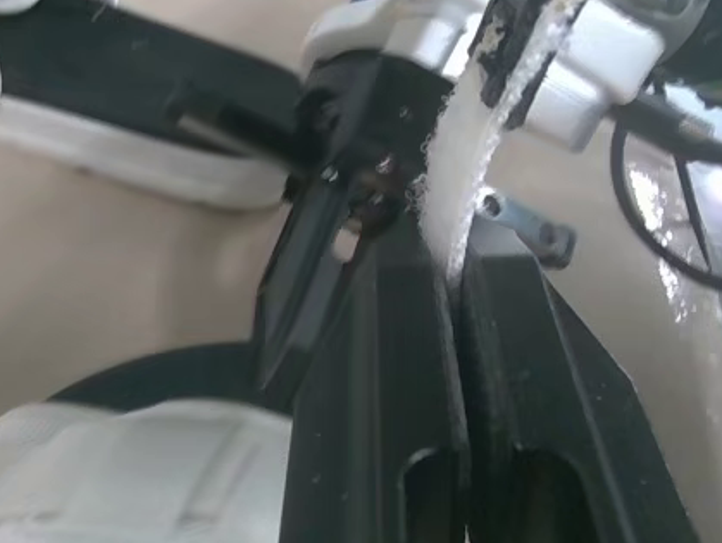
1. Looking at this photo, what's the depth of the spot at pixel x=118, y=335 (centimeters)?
21.0 cm.
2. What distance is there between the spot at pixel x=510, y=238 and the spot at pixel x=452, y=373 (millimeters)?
20 mm.
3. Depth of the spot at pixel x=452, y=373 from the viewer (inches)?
2.5 in.
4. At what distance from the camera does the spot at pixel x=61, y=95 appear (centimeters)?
24.2 cm.
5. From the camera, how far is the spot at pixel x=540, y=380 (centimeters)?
6.3 cm.
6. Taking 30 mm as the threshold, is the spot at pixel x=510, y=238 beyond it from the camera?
Yes.
